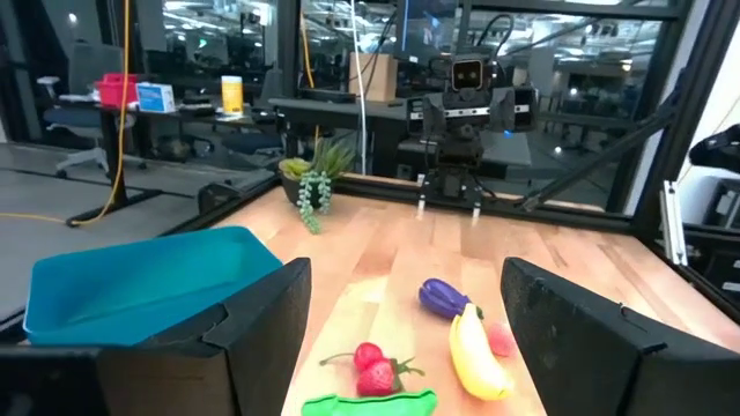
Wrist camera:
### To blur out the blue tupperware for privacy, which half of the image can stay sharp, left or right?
right

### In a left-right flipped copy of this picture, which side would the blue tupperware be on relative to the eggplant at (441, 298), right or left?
right

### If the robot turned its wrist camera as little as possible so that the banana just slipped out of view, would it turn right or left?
left

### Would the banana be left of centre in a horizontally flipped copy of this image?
yes

